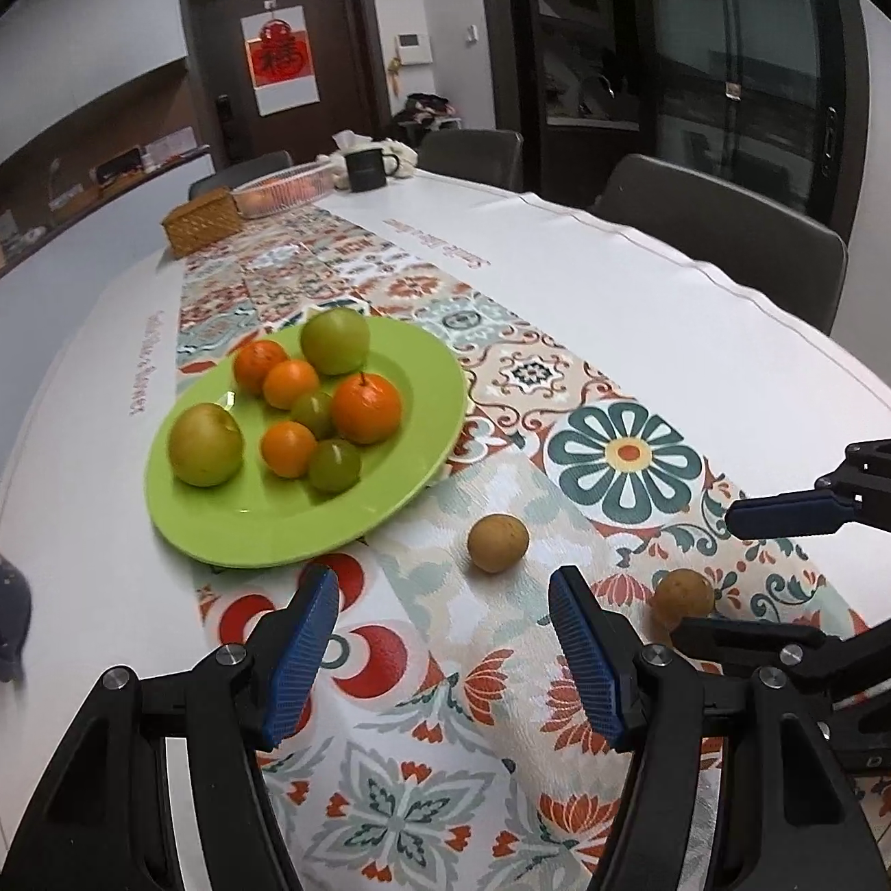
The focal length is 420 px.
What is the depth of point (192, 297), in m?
0.482
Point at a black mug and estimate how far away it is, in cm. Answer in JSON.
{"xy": [362, 165], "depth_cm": 71.8}
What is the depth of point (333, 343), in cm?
26.3
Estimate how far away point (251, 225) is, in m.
0.725
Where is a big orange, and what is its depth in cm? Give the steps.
Location: (366, 410)
Opposite edges: (331, 403), (401, 415)
Apparent size = √((401 − 331)² + (415 − 403)²) = 71 px
Physical size ≈ 3.9 cm
Depth = focal length × physical size / apparent size = 420 × 3.9 / 71 = 23.1 cm
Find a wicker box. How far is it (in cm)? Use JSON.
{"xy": [210, 218], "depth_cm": 65.0}
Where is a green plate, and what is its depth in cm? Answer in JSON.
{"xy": [251, 521], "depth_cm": 20.8}
